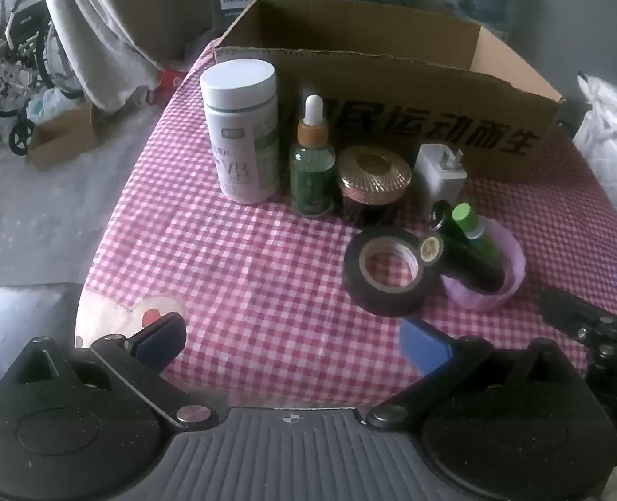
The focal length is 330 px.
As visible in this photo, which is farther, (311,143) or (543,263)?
(543,263)

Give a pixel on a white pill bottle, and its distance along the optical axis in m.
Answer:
(242,134), 0.204 m

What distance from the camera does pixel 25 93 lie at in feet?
3.127

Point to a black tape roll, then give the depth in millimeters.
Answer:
(388,275), 222 millimeters

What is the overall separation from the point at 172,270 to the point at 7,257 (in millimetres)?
984

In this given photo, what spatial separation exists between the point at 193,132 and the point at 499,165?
1.008 feet

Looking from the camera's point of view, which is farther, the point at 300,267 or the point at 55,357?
the point at 300,267

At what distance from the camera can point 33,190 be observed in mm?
883

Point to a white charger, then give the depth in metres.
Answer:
(439, 169), 0.225 metres

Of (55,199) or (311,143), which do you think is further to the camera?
(55,199)

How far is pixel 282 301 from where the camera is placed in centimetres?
21.0

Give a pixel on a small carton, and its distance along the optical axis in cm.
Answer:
(65, 138), 91.4 cm

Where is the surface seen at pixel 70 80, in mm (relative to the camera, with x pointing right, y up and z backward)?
(-1006, 721, -1003)

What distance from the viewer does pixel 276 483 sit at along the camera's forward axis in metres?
0.044

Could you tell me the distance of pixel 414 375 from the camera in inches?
7.22

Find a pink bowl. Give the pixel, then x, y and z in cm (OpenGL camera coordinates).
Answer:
(512,266), at (14.9, -1.2, -21.0)

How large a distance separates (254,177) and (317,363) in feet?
0.447

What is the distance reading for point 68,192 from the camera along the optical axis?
87.9 centimetres

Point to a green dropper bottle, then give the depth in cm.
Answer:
[311, 169], 21.6 cm

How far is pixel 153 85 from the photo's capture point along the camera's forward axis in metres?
1.061

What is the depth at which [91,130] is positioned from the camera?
3.129 ft

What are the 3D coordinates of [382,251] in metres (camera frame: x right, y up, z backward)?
(0.052, -0.001, -0.229)

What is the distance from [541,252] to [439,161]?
0.128 metres
